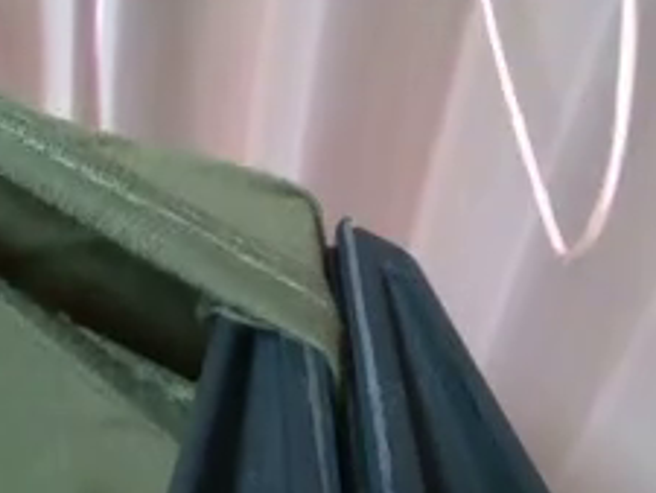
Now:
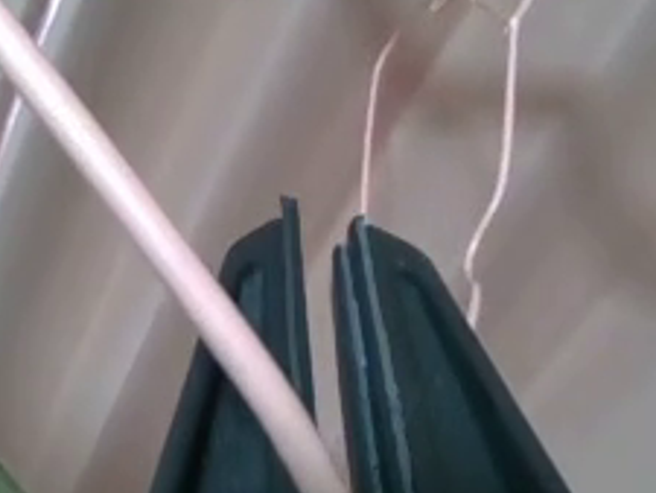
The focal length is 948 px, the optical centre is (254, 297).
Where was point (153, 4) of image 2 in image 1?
out of view
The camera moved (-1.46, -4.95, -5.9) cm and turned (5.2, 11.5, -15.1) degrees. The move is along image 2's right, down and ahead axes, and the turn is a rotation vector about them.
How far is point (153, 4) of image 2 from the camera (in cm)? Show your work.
Match in image 1: out of view, so can't triangulate
Depth by eye ≈ 71.1 cm
